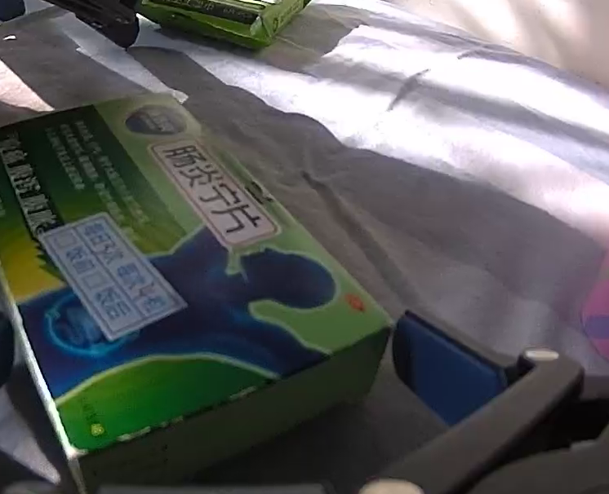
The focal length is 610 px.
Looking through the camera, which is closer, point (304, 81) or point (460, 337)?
point (460, 337)

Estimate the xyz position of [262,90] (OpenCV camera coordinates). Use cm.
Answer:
(-2.0, -7.6, 29.0)

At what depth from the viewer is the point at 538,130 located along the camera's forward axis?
32.1cm

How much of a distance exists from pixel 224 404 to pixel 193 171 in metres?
0.067

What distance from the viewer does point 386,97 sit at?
0.310 meters

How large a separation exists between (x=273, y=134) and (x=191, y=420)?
0.577 feet

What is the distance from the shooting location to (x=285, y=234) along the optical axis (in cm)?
13.9

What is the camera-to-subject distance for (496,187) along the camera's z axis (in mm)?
258

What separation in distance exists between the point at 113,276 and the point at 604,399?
95mm

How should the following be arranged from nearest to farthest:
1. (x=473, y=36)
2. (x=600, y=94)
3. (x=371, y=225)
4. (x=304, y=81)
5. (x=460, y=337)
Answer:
(x=460, y=337), (x=371, y=225), (x=304, y=81), (x=600, y=94), (x=473, y=36)

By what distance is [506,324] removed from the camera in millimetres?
190

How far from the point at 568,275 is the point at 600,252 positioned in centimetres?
3.0

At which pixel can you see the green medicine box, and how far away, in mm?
[172, 260], 128 mm

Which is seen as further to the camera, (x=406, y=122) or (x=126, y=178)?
(x=406, y=122)

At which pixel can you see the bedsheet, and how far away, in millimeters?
(441,120), 303 millimeters

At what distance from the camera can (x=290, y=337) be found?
118 mm

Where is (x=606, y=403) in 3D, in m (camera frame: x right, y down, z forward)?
(0.048, 0.025, 0.085)

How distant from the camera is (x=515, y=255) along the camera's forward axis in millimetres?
220

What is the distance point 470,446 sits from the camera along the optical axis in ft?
0.236
